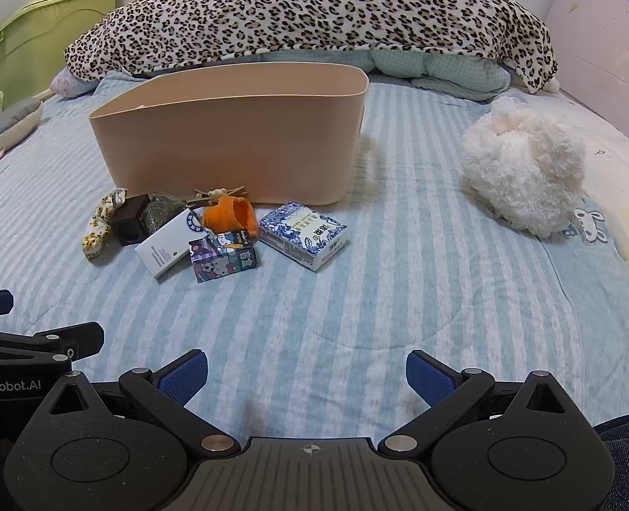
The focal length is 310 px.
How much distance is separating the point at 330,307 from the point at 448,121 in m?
0.51

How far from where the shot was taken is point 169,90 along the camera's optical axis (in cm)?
38.2

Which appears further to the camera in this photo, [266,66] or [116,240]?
[266,66]

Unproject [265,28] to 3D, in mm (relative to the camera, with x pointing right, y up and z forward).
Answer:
(-126, 604, 656)

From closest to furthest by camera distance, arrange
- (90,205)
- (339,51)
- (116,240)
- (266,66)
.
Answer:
(116,240)
(90,205)
(266,66)
(339,51)

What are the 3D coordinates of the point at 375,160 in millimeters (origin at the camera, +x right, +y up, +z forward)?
(79, 125, 390)

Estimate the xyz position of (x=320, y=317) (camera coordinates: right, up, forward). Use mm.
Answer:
(5, -45, 226)

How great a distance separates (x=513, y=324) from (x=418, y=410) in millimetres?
118

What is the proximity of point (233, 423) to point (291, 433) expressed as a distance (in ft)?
0.12

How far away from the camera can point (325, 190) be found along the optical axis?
290 millimetres

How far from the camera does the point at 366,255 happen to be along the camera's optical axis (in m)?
0.27

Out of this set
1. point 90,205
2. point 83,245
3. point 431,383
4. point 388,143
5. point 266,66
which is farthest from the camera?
point 388,143

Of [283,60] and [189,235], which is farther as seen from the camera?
[283,60]

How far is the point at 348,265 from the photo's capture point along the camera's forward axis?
0.26m

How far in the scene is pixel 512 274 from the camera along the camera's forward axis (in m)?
0.26

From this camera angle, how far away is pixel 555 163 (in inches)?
9.59

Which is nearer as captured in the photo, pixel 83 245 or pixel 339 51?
pixel 83 245

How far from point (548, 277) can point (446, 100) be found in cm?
54.9

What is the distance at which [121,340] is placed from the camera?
20.5cm

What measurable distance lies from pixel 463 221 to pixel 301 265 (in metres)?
0.18

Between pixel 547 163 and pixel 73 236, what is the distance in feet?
1.73

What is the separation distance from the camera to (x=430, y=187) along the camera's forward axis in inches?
13.75

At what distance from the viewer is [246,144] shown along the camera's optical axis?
25.3 cm
